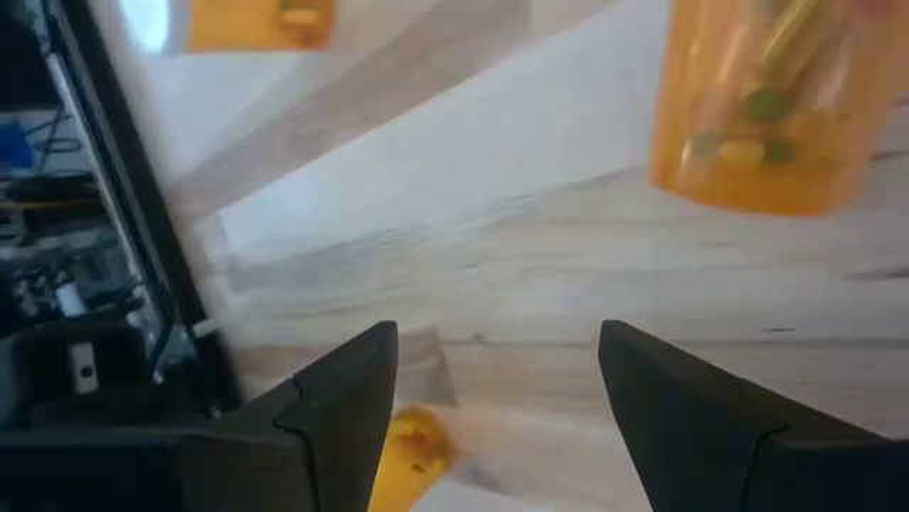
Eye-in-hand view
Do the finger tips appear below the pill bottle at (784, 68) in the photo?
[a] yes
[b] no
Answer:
[a] yes
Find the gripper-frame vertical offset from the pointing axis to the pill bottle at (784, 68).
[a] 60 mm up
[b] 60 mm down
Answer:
[a] 60 mm up
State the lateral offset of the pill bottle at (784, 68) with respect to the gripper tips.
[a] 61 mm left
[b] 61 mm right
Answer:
[b] 61 mm right
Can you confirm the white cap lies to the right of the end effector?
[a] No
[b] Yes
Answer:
[a] No
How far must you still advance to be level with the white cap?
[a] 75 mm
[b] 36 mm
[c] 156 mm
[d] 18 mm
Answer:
[a] 75 mm
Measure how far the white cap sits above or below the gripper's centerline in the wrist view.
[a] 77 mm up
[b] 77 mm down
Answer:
[a] 77 mm up
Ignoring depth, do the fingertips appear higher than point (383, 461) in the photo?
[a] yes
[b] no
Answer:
[a] yes
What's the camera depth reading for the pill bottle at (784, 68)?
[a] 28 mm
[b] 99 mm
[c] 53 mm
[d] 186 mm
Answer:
[b] 99 mm
